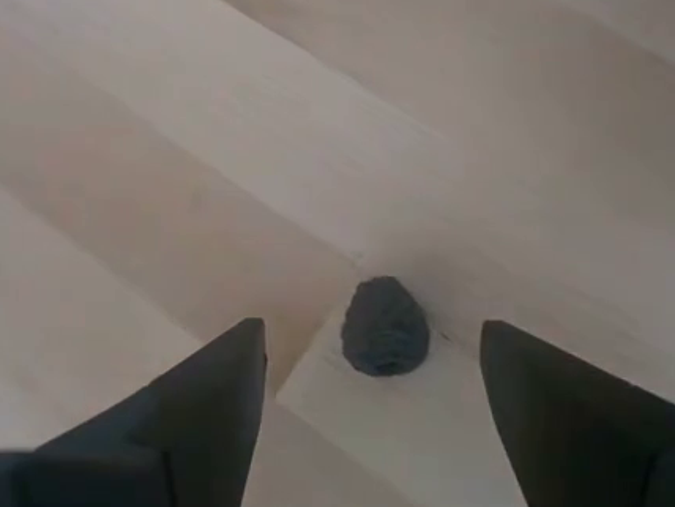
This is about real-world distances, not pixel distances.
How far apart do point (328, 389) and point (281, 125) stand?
0.082 m

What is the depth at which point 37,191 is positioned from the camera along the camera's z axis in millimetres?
176

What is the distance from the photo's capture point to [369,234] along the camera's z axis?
153 millimetres

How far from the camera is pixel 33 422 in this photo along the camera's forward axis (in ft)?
0.570

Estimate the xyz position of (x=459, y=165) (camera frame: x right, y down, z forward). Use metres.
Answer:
(0.035, -0.026, 0.148)

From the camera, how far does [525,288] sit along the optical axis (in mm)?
144

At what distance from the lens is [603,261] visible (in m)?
0.140

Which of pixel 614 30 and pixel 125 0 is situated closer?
pixel 614 30

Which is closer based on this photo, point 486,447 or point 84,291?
point 486,447

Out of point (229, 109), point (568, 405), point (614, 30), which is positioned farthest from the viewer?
point (229, 109)

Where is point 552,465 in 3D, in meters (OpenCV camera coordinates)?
(0.034, 0.033, 0.079)

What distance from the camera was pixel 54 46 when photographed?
0.176m

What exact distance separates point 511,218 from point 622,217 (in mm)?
29

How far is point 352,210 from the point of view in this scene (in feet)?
0.506

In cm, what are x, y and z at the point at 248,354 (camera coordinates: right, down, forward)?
(-1.5, 1.7, 8.5)

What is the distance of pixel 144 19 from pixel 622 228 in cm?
16.1

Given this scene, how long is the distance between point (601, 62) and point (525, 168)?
3.5 centimetres

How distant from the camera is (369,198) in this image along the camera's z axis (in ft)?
0.503

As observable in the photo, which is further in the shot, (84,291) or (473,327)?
(84,291)

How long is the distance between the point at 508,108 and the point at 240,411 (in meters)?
0.112

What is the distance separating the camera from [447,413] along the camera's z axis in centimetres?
14.7

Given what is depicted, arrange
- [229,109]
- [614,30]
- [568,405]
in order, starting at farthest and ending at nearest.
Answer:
[229,109], [614,30], [568,405]

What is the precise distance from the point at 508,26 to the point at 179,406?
0.136 metres
